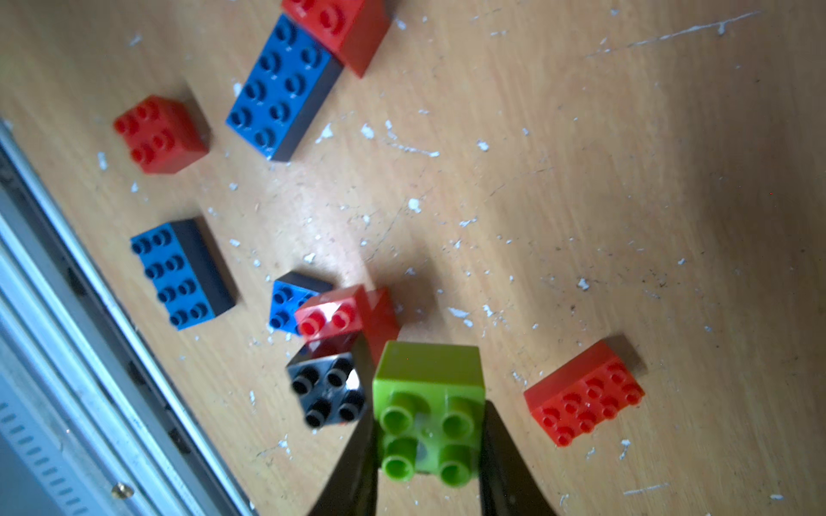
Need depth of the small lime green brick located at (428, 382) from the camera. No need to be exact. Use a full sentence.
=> Measured from the camera, the small lime green brick located at (428, 382) is 8 cm away.
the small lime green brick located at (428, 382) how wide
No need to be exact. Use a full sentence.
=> A gripper closing on the small lime green brick located at (428, 382) needs an opening of about 3 cm.
